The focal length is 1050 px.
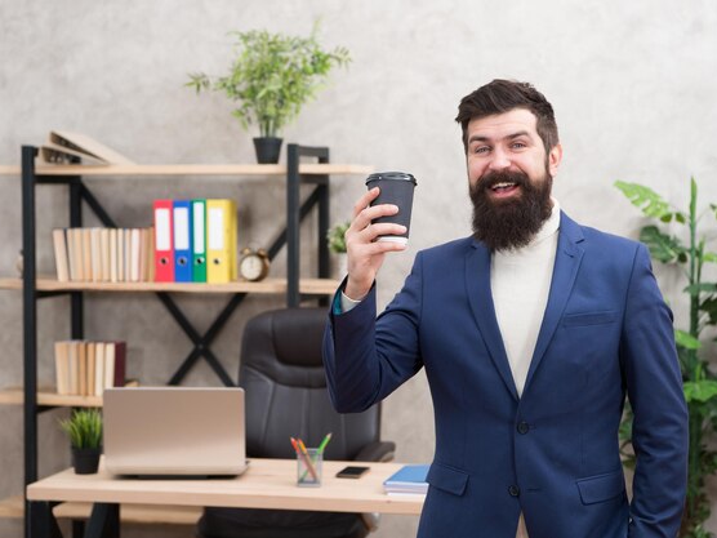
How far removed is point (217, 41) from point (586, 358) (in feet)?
9.62

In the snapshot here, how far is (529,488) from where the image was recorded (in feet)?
5.48

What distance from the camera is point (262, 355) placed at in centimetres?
344

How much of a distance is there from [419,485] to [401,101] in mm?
1917

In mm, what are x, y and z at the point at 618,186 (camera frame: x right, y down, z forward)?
(914, -290, 3702)

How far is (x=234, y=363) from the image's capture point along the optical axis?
4.34 meters

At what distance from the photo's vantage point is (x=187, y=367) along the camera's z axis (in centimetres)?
432

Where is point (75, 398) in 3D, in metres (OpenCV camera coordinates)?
(-1.09, 0.50, 4.05)

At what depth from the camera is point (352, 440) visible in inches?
131

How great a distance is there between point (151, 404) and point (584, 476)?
1.39 m

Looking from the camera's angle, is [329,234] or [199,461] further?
[329,234]

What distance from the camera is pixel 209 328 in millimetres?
4330

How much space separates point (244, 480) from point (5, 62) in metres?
2.48

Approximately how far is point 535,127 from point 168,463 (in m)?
1.51

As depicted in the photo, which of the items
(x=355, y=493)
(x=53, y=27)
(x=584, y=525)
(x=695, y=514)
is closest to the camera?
(x=584, y=525)

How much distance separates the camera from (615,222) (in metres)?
3.97

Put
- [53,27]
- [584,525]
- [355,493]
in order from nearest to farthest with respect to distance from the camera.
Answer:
[584,525] → [355,493] → [53,27]

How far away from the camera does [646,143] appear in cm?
395

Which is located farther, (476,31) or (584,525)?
(476,31)

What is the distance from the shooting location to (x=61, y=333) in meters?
4.46

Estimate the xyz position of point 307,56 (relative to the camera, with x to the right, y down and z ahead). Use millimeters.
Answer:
(-197, -825, 4087)

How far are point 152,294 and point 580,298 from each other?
293 centimetres

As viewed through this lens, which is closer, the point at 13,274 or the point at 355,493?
the point at 355,493
